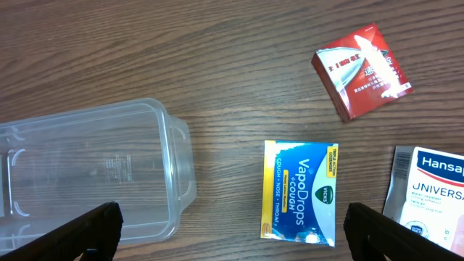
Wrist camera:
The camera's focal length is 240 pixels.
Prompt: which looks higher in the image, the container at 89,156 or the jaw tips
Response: The container at 89,156.

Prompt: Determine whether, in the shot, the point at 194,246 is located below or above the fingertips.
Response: Below.

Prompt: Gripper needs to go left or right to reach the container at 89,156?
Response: Left.

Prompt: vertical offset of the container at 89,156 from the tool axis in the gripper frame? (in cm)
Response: Down by 10.7 cm.

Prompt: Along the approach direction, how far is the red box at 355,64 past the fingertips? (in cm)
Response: 19.6 cm.

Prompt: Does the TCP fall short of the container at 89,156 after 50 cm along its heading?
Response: Nope.

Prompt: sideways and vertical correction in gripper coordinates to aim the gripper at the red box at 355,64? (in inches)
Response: Right by 5.5 in, up by 1.2 in.

